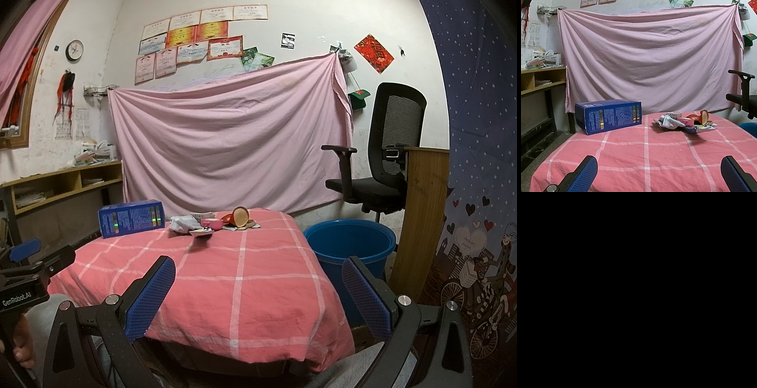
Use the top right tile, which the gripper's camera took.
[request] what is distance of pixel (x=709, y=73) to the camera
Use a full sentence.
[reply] The depth of pixel (x=709, y=73) is 1.26 m.
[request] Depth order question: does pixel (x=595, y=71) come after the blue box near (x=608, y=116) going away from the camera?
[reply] Yes.
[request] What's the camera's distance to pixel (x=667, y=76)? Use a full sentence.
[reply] The z-distance from the camera to pixel (x=667, y=76) is 1.29 m.
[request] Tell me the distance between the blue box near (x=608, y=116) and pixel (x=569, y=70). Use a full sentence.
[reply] Going straight from the blue box near (x=608, y=116) to pixel (x=569, y=70) covers 1.06 m.
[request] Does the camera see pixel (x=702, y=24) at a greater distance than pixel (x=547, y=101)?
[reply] No.
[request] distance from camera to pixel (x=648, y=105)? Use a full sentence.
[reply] The camera depth at pixel (x=648, y=105) is 1.31 m.
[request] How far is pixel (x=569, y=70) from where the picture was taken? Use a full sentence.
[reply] The z-distance from the camera to pixel (x=569, y=70) is 1.25 m.
